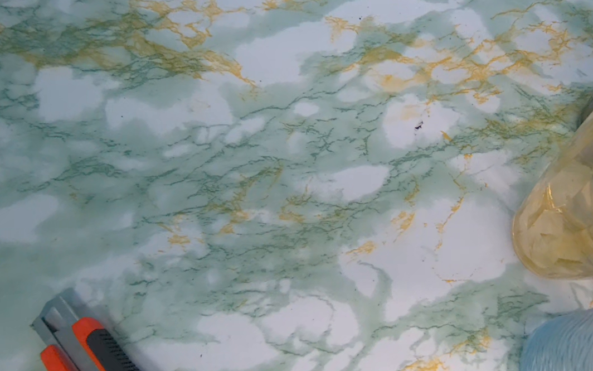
<question>Let me check the distance from point <38, 41> to point <330, 87>. Give it in centimeters.</question>
<answer>21.0 cm.</answer>
<question>Need depth of point <76, 57> from the camera. Give it in centimeters.</question>
<answer>33.9 cm.</answer>
<question>What is the distance between point <3, 286> and point <76, 57>, measured point to point? Give it in centimeters.</question>
<answer>15.3 cm.</answer>
<question>what depth is point <503, 44> at
Give it in centimeters.</question>
<answer>28.6 cm.</answer>
